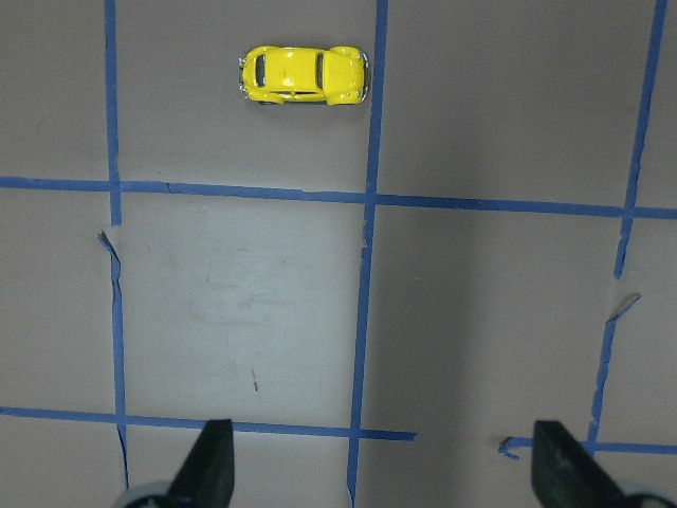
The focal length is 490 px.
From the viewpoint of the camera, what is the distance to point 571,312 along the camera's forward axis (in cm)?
47.6

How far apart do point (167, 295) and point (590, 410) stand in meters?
0.438

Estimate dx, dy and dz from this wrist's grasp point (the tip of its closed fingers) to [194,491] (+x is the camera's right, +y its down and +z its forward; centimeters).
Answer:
(-4.6, -0.4, -5.0)

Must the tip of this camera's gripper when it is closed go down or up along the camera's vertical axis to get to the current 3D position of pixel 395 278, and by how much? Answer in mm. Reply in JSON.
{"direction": "up", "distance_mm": 35}

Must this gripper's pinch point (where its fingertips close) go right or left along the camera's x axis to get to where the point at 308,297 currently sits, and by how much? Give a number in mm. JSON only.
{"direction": "left", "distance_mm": 45}

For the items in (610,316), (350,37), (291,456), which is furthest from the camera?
(291,456)

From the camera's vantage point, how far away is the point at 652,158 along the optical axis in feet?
1.471

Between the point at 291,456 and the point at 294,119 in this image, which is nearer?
the point at 294,119

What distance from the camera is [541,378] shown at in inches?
19.25

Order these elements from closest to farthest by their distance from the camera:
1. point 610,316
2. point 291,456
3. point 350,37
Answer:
point 350,37, point 610,316, point 291,456

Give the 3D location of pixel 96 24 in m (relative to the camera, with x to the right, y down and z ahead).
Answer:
(-0.219, -0.207, 0.438)

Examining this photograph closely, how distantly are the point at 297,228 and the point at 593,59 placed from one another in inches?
12.03

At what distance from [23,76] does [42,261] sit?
0.173m

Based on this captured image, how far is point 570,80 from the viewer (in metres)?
0.438

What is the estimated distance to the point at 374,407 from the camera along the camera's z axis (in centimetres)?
49.9

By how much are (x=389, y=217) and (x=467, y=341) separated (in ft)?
0.476

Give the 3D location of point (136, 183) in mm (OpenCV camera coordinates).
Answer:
(-193, -68, 463)

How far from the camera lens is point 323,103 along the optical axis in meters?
0.442

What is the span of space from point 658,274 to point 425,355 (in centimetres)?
23.4

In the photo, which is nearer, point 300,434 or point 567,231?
point 567,231

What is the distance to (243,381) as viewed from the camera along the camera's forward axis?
1.629 feet

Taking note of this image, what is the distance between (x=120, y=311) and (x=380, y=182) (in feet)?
0.936

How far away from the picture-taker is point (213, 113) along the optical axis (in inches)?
17.76

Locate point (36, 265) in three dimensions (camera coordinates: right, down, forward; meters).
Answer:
(-0.298, 0.009, 0.479)

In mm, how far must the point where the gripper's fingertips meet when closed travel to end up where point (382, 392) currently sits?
346

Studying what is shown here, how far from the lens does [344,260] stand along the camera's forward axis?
1.549ft

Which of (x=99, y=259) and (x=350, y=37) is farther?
(x=99, y=259)
